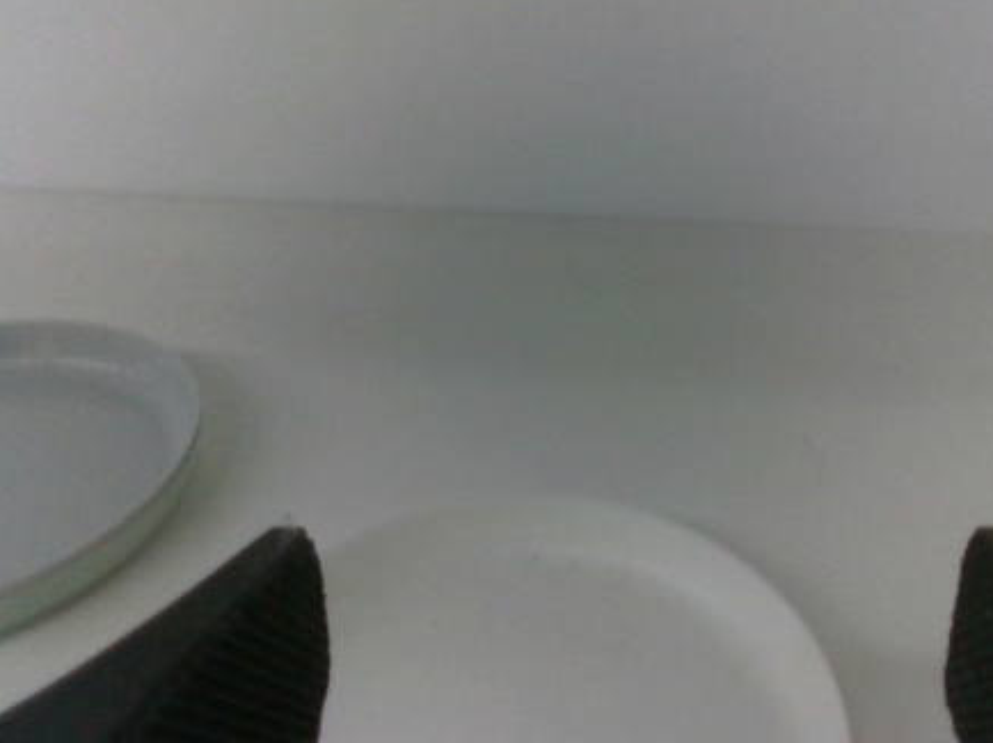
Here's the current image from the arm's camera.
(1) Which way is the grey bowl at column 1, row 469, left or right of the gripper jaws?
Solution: left
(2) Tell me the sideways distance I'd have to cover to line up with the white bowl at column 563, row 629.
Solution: left by 0.012 metres
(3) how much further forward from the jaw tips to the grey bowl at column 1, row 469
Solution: about 0.256 metres
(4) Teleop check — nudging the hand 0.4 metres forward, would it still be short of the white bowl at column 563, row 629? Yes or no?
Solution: no
